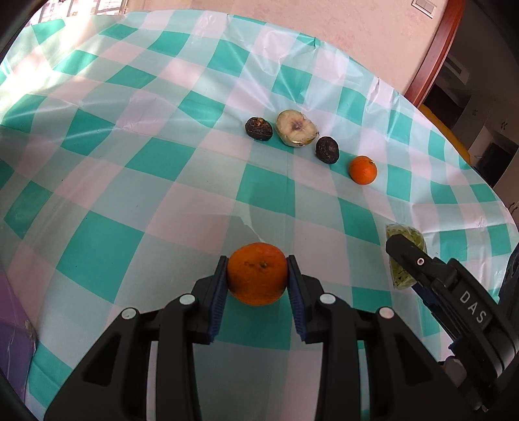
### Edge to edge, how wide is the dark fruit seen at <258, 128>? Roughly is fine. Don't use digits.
Four centimetres.

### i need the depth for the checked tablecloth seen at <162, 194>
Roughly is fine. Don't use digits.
Fifteen centimetres.

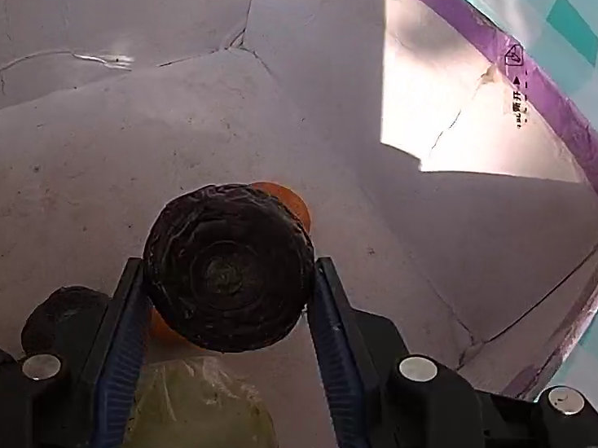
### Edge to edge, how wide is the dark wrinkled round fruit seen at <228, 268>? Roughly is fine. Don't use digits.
Four centimetres.

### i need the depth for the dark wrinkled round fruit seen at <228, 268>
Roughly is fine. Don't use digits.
Eleven centimetres.

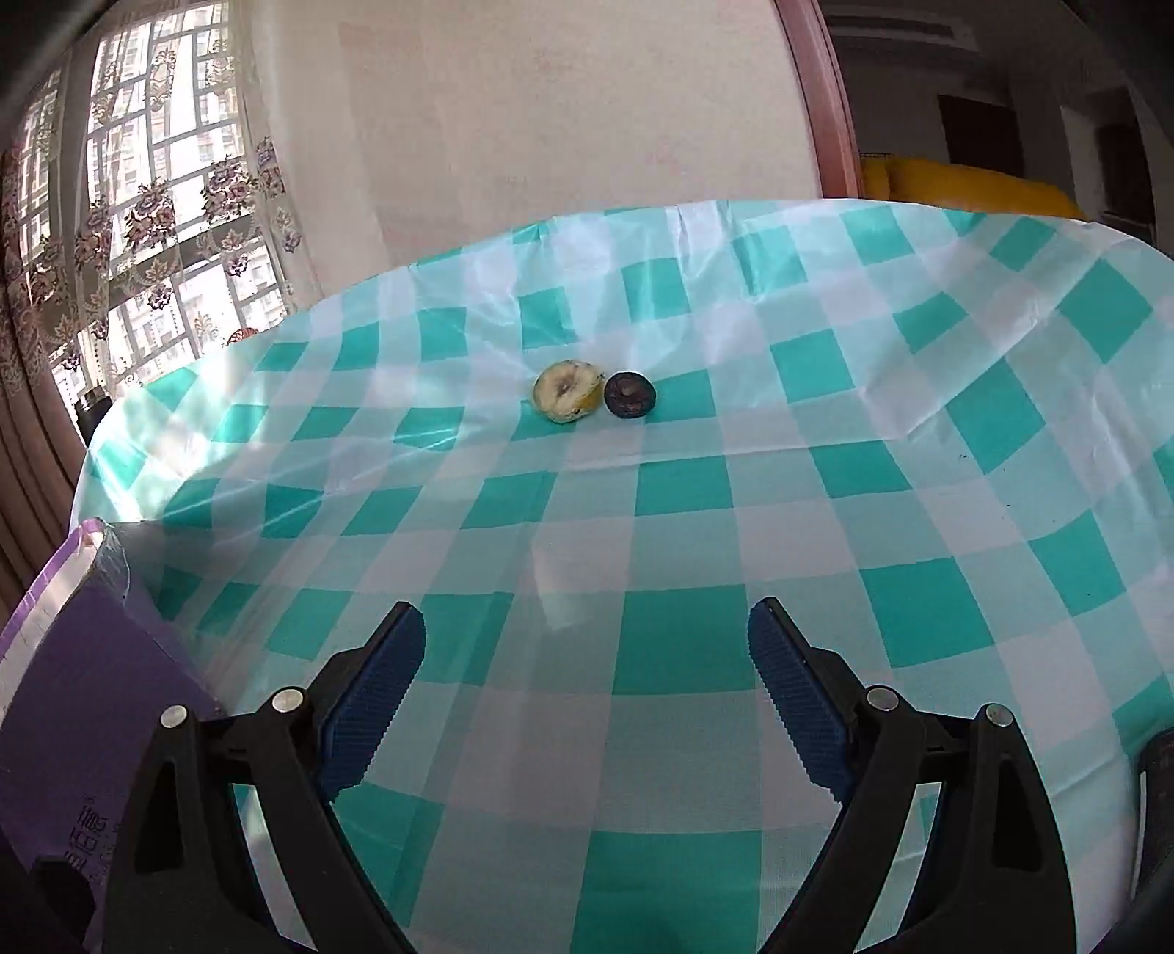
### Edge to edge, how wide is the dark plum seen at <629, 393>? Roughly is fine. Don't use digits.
Four centimetres.

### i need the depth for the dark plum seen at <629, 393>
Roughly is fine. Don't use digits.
Thirty-five centimetres.

